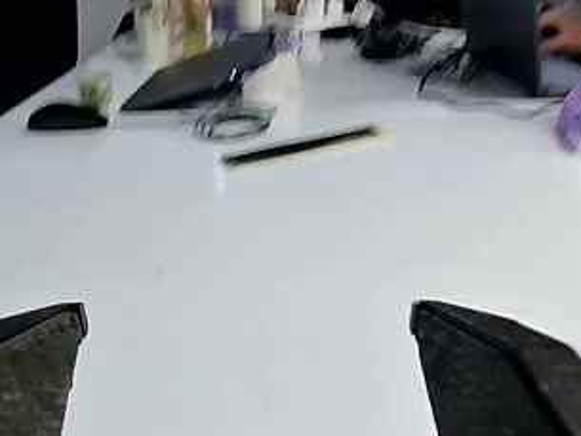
depth from camera for the point at (37,402)
(Unit: centimeters) Roughly is fine. Leave out the unit.
8
I need to know if the point at (54,433) is closer than 20 cm to the camera. Return a boolean.
true
The point at (269,71) or the point at (439,358): which one is nearer the camera?
point at (439,358)
What's the range from the camera to the point at (31,343) (centimeters)? Roughly is fine. Leave out the unit.
8
Can you tell me which is farther away, the point at (254,111) or the point at (157,16)?
point at (157,16)
